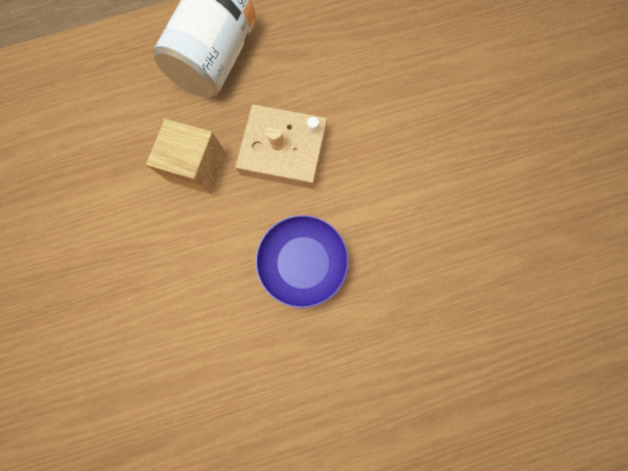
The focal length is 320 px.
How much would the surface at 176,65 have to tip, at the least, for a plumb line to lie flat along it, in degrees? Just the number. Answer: 0
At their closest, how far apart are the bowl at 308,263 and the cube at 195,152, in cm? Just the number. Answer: 8.5
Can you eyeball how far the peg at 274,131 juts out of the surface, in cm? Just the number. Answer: 2.7
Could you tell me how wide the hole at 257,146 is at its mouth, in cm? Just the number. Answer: 1.3
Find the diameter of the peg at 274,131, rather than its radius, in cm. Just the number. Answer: 1.6
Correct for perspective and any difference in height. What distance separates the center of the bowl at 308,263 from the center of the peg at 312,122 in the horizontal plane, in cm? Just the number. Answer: 14.6
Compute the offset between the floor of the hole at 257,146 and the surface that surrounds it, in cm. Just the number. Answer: 0.5
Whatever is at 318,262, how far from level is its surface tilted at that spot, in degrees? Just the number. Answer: 0
